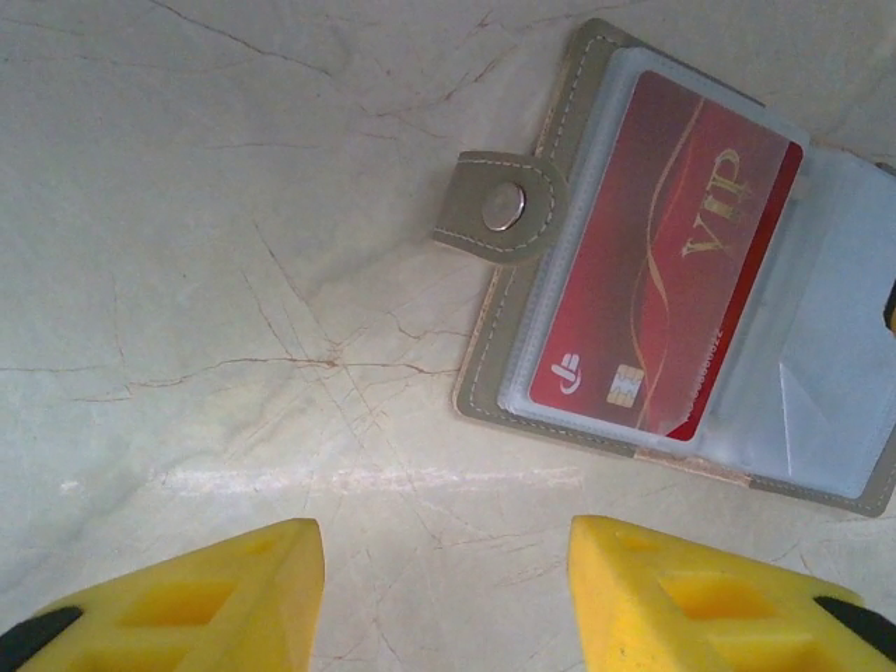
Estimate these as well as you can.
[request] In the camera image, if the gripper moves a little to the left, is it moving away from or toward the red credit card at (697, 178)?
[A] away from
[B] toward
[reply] [A] away from
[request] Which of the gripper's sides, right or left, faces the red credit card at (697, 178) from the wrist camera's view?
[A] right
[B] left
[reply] [A] right
